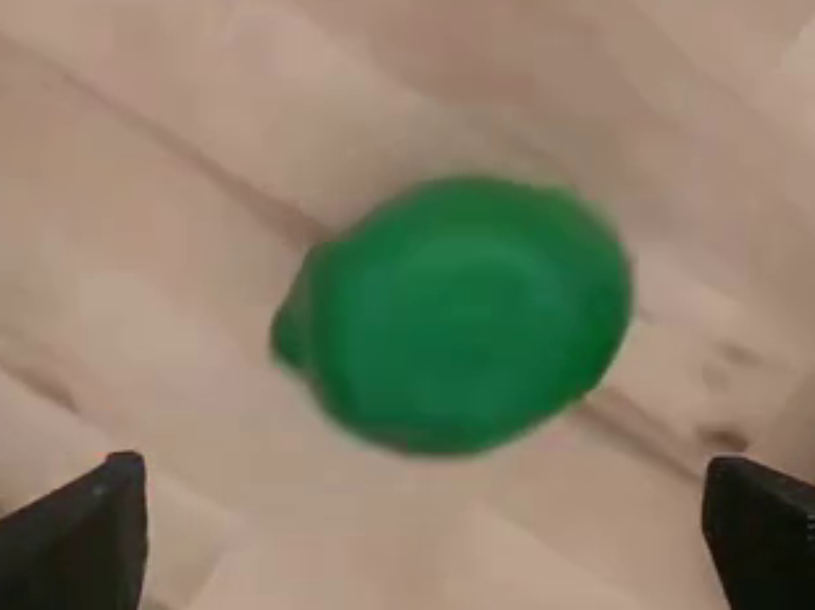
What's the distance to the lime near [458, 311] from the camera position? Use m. 0.187 metres.
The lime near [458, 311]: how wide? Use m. 0.080 metres.
